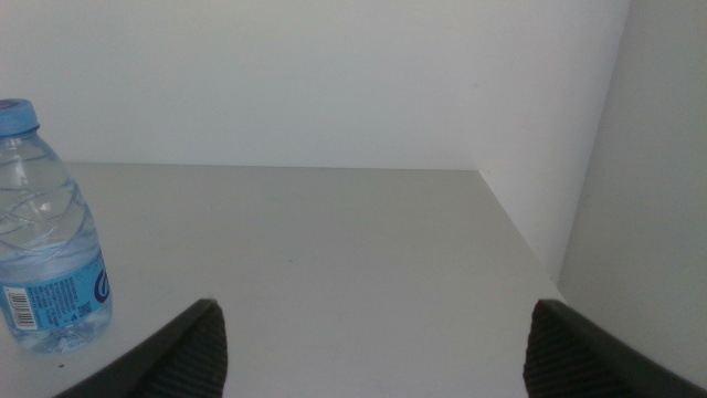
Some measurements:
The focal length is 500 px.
**Estimate how far from the lens the surface at (548, 233) is. Report lengths in cm. Number only.**
73.2

**Estimate how far from the lens the surface at (275, 112) is. Report lengths in cm. Number only.**
61.7

**Estimate how far from the lens the surface at (23, 192) is. Report lengths in cm. Number only.**
29.0

**Estimate how far from the lens the surface at (512, 195) is. Report lengths in cm. Number only.**
69.8

**Estimate how far from the lens the surface at (360, 330) is. Report lengths in cm. Number only.**
36.9

**Estimate how far from the lens the surface at (92, 158) is. Report lengths in cm. Number only.**
62.8

